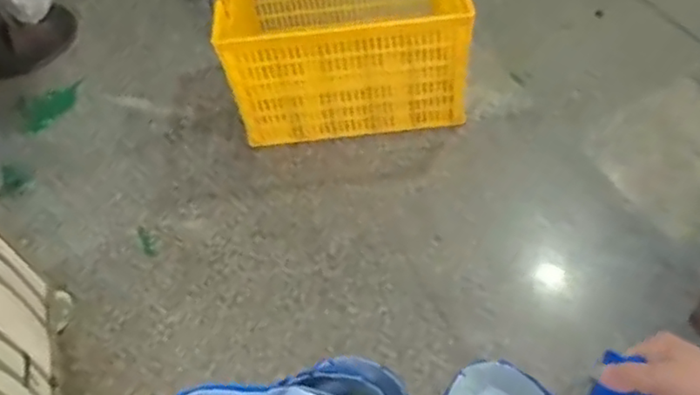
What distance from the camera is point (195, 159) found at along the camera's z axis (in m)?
1.910

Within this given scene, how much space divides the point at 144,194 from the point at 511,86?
45.97 inches

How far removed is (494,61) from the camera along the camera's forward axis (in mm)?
2011

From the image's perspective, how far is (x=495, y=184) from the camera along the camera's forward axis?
1.741m

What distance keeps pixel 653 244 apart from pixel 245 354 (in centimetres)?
104.5

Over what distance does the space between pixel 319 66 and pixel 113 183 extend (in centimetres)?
72.4

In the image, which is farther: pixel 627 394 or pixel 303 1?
pixel 303 1

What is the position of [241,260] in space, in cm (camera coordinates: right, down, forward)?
(-28.2, 16.1, 167.9)

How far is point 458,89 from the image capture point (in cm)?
179.9

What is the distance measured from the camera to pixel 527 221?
166.5 centimetres

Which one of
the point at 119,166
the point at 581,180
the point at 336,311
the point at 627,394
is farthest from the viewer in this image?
the point at 119,166

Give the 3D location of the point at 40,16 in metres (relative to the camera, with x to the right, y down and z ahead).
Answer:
(-1.072, -0.632, 2.188)

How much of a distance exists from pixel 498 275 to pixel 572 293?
0.183m

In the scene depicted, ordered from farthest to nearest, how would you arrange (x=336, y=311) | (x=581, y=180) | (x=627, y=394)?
(x=581, y=180)
(x=336, y=311)
(x=627, y=394)

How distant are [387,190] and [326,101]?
0.303m

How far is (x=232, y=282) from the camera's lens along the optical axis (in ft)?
5.375

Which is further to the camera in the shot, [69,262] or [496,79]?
[496,79]

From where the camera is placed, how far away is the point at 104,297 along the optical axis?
1670 millimetres

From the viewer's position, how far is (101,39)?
2353mm

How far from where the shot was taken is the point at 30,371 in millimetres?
1222

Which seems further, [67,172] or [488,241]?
[67,172]

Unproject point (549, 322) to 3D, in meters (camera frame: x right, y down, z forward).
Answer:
(0.470, 0.289, 1.482)

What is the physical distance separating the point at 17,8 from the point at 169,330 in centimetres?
122.6
